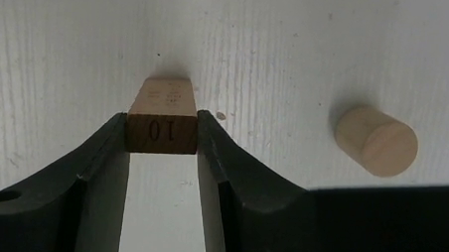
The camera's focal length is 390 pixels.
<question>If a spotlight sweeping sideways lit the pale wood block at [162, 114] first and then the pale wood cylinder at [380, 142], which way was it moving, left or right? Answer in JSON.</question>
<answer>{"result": "right"}</answer>
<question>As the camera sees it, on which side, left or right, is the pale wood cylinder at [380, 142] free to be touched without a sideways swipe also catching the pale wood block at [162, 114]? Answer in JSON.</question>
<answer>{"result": "right"}</answer>
